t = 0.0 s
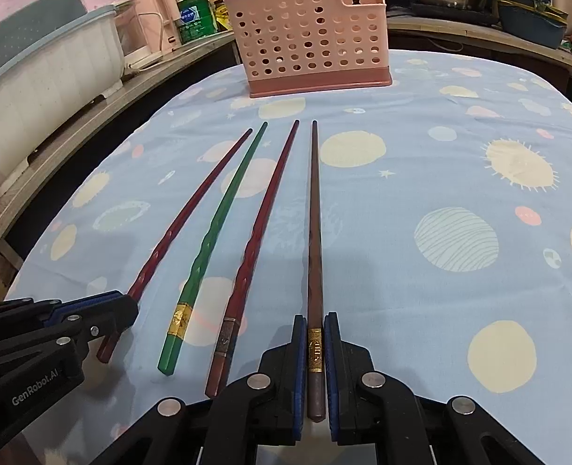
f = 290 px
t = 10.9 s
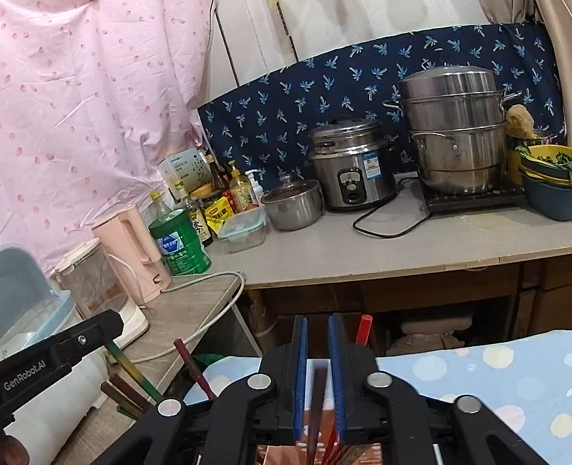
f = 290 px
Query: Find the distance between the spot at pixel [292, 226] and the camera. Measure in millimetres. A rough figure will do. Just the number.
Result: 878
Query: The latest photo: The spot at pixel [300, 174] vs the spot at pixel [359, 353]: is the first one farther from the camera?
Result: Yep
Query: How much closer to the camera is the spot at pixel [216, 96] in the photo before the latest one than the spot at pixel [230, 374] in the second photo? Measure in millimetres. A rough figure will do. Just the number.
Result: 69
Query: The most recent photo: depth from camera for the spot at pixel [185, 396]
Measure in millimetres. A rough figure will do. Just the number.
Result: 442
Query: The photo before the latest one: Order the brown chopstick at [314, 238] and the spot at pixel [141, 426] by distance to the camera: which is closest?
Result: spot at pixel [141, 426]
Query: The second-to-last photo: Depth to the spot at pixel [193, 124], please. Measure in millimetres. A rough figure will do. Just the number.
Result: 337
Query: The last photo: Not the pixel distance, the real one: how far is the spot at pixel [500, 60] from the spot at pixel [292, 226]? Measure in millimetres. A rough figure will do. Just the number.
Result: 945
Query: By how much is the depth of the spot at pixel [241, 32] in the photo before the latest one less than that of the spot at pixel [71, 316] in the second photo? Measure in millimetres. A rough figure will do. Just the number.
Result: 71
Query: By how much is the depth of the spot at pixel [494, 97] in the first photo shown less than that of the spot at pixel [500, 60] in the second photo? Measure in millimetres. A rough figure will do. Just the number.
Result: 421
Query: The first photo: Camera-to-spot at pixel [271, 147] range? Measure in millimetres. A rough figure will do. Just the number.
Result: 245
